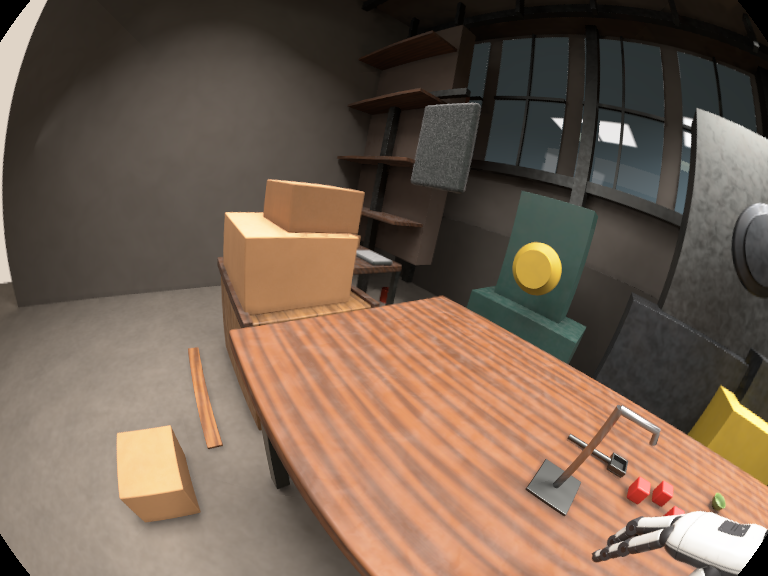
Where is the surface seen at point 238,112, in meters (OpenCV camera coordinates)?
(-1.522, -1.836, 2.183)

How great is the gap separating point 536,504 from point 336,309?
115.5 centimetres

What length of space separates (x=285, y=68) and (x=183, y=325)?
286.4 cm

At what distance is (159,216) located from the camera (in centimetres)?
209.0

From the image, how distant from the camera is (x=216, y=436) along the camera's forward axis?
3.692 feet

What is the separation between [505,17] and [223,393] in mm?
4578

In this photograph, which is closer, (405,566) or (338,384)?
(405,566)

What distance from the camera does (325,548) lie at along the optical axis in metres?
0.755

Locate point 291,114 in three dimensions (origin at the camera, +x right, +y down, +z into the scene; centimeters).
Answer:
(-104.3, -195.6, 255.1)

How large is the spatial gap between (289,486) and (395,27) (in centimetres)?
498.2

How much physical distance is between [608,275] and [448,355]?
97.81 inches

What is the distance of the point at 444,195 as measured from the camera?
271.8cm

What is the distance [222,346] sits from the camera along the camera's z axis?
73.58 inches

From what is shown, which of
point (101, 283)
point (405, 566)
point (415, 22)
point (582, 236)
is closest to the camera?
point (405, 566)

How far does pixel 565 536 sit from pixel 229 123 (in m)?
3.470

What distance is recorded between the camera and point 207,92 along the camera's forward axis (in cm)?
187.0

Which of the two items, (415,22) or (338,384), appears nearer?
(338,384)

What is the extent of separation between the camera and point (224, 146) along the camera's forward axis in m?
2.261

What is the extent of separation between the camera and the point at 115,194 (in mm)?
1668

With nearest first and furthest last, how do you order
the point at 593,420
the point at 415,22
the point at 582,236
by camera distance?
the point at 593,420, the point at 582,236, the point at 415,22

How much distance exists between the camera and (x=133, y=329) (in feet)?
5.438

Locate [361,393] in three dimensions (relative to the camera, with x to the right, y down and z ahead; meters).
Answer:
(-0.053, 0.247, 0.611)

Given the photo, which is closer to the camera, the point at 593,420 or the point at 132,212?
the point at 593,420
